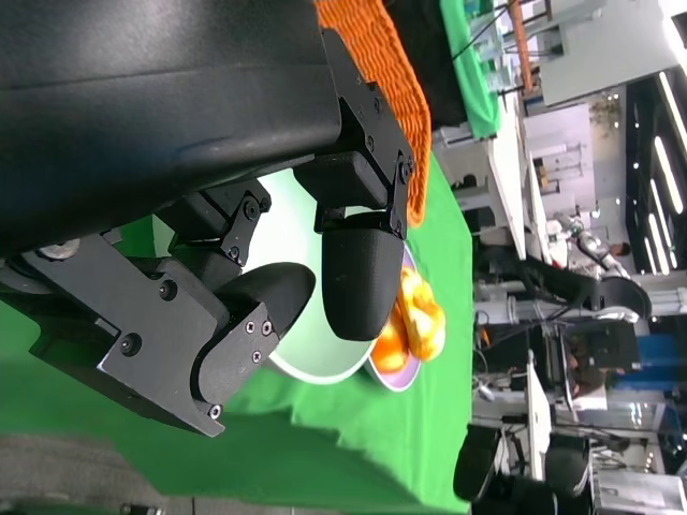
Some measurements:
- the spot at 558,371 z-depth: 3.210 metres
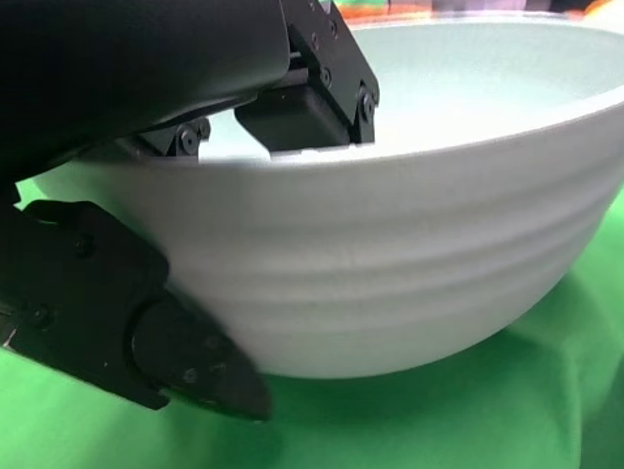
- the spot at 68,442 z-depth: 0.156 metres
